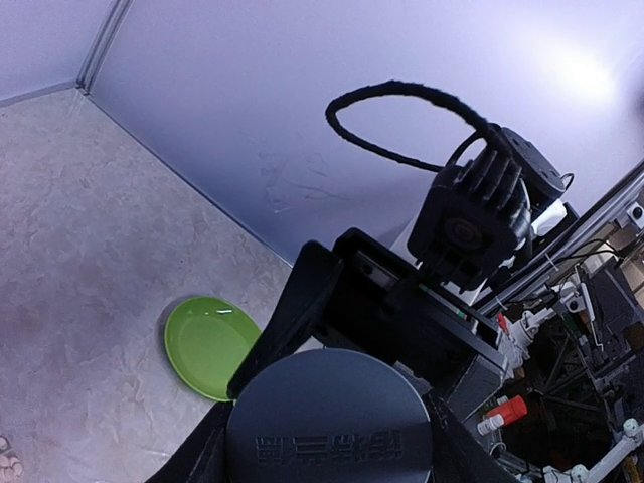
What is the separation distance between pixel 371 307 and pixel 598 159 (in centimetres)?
66.9

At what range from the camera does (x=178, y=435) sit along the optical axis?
0.33 meters

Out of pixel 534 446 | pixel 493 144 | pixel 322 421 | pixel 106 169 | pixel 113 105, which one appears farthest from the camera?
pixel 534 446

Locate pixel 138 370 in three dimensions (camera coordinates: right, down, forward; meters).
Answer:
(-0.209, 0.145, 0.347)

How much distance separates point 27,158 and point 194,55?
362mm

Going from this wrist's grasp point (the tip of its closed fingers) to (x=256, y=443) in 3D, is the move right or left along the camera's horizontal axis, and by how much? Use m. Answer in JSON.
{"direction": "left", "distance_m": 0.017}

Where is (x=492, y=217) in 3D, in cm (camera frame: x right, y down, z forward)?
(5.2, -0.7, 10.0)

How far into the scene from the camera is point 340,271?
0.539ft

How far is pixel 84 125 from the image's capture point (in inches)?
20.64

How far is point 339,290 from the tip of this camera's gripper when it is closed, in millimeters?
85

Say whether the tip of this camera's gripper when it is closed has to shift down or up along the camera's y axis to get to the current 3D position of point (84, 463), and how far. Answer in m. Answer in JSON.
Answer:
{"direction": "down", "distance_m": 0.159}

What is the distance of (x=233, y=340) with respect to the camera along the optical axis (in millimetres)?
462

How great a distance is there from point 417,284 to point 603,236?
70.1 centimetres

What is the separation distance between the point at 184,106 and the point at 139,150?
131 millimetres

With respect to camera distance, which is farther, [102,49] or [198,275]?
[102,49]

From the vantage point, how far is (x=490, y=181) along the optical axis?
0.332 feet

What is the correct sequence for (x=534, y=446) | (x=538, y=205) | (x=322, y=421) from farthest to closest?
(x=534, y=446)
(x=538, y=205)
(x=322, y=421)

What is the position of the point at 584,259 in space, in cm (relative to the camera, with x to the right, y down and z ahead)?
(55.1, 3.6, 61.1)

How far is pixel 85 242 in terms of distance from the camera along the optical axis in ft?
1.31

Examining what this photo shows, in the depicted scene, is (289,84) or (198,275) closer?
(198,275)

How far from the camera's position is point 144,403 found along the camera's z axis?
32.5 cm

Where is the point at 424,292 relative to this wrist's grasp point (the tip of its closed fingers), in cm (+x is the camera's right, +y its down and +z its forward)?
(4.7, -2.7, 7.0)

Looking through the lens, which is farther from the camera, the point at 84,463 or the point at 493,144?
the point at 84,463

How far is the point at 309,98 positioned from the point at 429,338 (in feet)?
1.78

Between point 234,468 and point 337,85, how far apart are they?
0.61 m

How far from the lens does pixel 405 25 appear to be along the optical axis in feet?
1.68

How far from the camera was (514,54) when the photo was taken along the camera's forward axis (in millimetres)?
496
